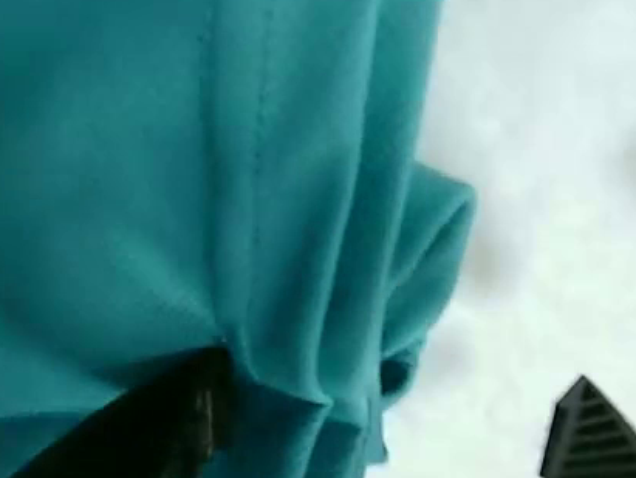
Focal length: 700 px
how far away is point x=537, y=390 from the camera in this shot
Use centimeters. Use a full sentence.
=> The camera sees point x=537, y=390 at a depth of 14.3 centimeters.
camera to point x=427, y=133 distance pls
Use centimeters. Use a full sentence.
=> Looking through the camera, point x=427, y=133 is about 11.4 centimeters away.
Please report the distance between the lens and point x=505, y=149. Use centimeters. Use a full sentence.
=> From the viewpoint of this photo, point x=505, y=149 is 11.7 centimeters away.
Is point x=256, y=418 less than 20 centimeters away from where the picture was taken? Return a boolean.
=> true
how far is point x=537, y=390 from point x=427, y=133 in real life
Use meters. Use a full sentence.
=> distance from point x=427, y=133 to point x=537, y=390 is roughly 0.062 meters
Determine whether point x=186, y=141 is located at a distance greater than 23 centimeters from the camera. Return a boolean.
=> false
